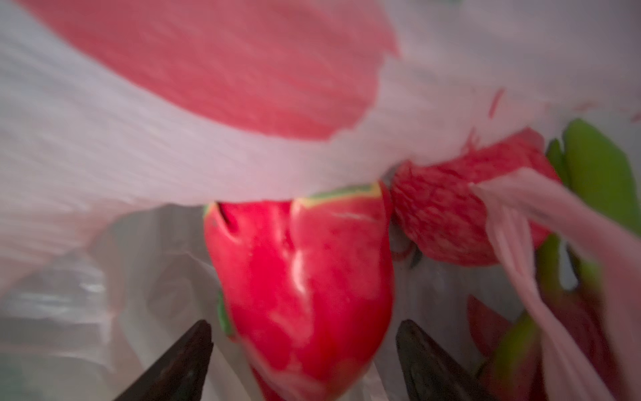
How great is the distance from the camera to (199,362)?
3.35 inches

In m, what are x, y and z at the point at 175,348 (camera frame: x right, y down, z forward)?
(-0.046, 0.047, 0.076)

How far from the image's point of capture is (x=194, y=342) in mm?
82

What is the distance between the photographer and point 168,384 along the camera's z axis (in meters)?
0.068

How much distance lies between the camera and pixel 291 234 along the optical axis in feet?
0.234

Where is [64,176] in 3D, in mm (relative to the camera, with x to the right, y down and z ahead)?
(-52, -5, 48)

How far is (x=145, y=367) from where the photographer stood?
0.109 meters

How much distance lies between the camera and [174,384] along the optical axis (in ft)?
0.235

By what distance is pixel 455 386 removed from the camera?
0.062 metres

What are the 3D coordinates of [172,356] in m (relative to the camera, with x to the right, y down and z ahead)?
(-0.045, 0.047, 0.073)

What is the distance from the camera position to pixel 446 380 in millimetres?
64

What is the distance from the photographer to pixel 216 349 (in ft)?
0.431
